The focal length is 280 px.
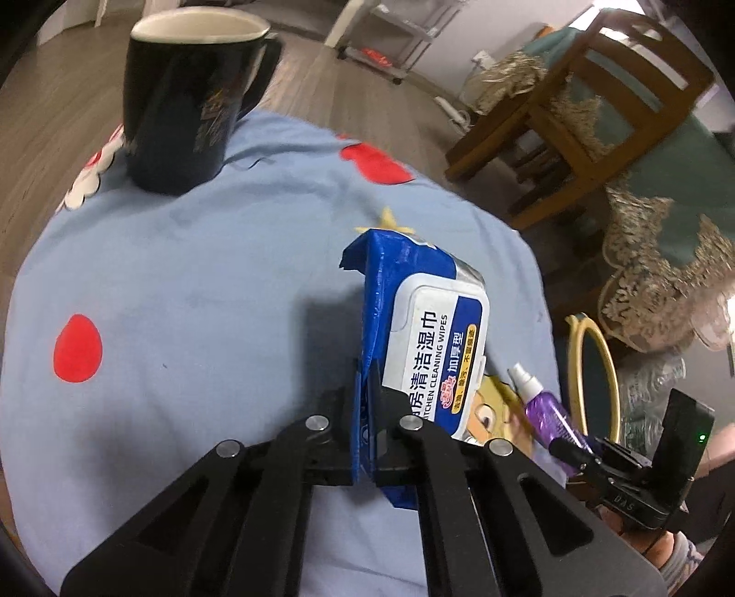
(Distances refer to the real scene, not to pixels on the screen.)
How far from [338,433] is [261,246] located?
13.3 centimetres

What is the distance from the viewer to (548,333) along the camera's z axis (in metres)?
0.311

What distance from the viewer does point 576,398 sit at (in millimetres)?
256

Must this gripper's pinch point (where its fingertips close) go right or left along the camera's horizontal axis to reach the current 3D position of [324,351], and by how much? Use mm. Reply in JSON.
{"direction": "left", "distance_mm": 24}

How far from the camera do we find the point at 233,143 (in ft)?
0.601

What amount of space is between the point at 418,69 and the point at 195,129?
1.649m

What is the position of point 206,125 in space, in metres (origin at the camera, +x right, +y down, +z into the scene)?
(-0.089, -0.099, 0.118)

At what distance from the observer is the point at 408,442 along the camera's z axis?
0.073 meters

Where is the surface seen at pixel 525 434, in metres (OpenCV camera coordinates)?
(0.162, 0.134, 0.228)

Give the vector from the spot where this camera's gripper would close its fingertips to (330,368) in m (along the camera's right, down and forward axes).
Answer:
(-0.020, 0.006, 0.035)

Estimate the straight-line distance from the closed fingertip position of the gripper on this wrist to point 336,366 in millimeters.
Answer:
41

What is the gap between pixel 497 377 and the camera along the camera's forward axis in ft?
0.761

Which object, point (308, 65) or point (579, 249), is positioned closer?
point (308, 65)

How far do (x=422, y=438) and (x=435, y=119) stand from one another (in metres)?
1.389

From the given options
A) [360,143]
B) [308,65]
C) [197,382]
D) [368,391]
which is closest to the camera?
[368,391]

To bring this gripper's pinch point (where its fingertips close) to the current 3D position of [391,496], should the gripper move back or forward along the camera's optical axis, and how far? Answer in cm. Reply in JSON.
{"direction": "back", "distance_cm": 2.4}

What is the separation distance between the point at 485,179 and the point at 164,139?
120.5 cm

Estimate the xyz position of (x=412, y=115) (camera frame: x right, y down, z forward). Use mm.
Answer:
(201, -767, 981)

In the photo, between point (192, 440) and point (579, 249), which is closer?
point (192, 440)

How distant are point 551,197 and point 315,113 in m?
0.666

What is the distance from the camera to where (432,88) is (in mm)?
1266

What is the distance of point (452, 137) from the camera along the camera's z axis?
108.3 cm

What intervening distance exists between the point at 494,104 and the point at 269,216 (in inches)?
36.74

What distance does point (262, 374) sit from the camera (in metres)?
0.143

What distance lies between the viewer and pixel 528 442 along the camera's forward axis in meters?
0.226

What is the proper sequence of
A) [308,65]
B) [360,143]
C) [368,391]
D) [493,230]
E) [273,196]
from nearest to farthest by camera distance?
[368,391] → [273,196] → [360,143] → [493,230] → [308,65]

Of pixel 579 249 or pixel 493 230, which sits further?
pixel 579 249
